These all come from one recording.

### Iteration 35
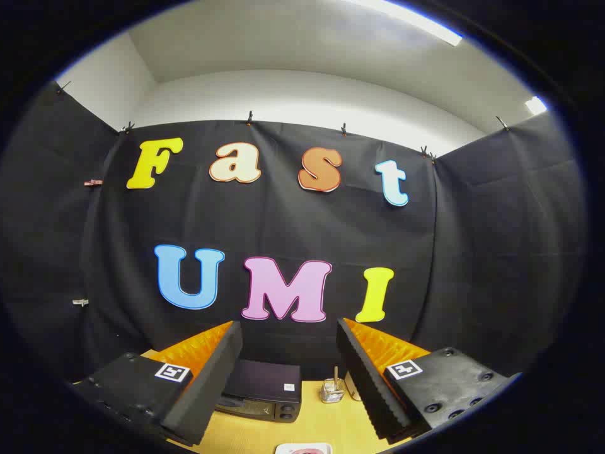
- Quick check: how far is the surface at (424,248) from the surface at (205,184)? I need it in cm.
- 120.4 cm.
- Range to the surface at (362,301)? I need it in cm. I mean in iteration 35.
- 85.7 cm.
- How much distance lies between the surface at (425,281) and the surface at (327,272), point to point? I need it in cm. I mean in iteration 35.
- 58.5 cm.

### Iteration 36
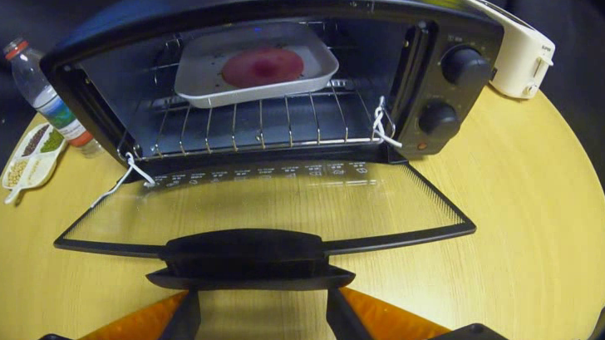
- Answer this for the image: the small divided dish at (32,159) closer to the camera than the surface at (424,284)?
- No.
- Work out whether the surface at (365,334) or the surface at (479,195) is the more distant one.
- The surface at (479,195).
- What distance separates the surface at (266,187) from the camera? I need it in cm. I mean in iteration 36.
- 24.1 cm.
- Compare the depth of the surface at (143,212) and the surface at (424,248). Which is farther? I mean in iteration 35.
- The surface at (424,248).
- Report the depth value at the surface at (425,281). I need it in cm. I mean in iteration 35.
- 95.0 cm.
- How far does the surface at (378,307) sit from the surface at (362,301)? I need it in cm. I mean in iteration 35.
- 10.2 cm.
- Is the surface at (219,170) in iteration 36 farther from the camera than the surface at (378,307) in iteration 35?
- No.
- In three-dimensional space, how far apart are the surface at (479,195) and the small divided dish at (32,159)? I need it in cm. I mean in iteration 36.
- 60.9 cm.
